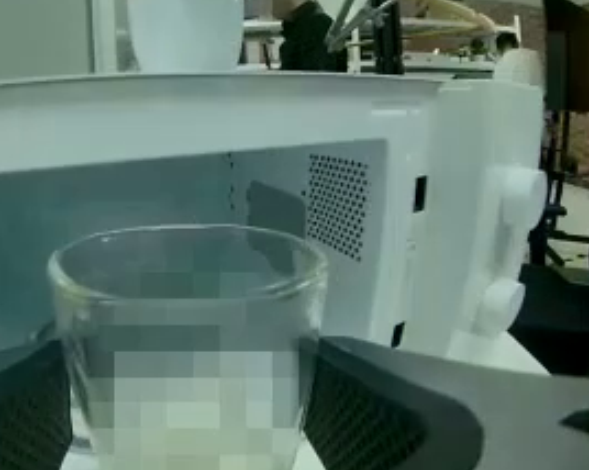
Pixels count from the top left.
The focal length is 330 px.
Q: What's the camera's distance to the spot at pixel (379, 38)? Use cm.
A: 59.7
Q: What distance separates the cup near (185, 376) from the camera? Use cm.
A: 6.1
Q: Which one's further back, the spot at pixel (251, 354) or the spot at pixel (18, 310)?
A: spot at pixel (18, 310)
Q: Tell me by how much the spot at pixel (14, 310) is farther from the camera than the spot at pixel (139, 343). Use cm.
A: 19.7
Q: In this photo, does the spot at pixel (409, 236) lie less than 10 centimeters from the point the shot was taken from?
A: No
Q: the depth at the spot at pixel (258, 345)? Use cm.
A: 7.0
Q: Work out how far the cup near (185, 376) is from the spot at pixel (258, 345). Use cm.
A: 1.6
